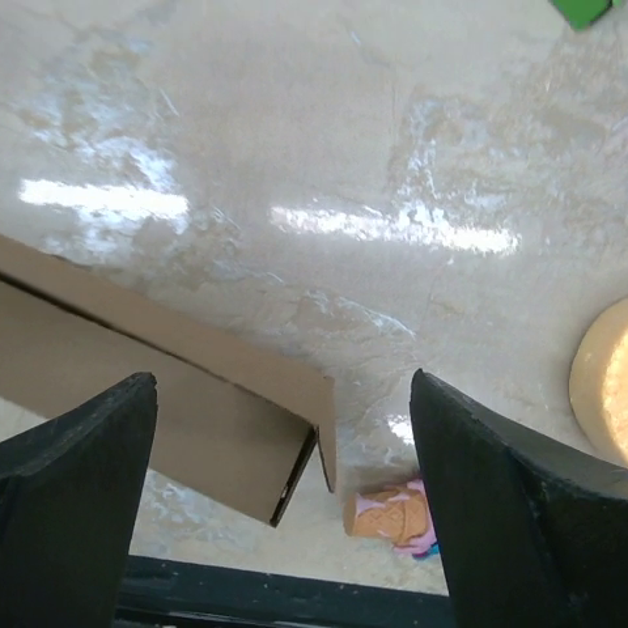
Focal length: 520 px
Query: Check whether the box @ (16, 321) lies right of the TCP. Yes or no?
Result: No.
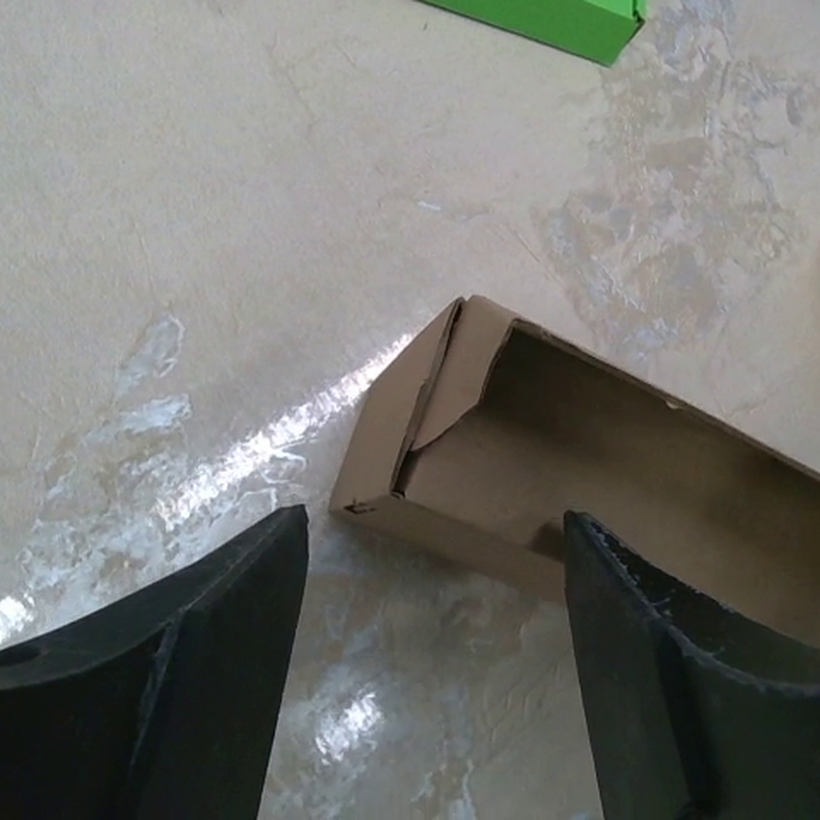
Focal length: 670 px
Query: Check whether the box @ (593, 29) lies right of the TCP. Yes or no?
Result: Yes.
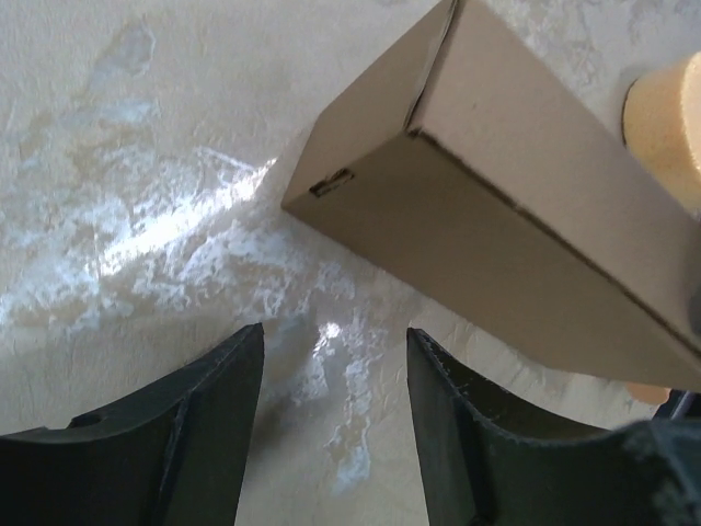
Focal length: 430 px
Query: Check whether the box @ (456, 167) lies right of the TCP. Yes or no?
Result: Yes.
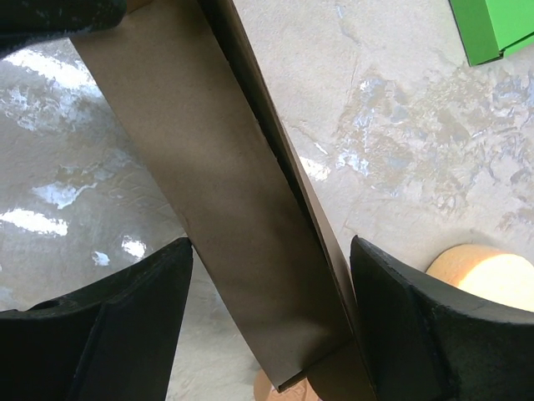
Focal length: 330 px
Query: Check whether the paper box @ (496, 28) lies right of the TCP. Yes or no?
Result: Yes.
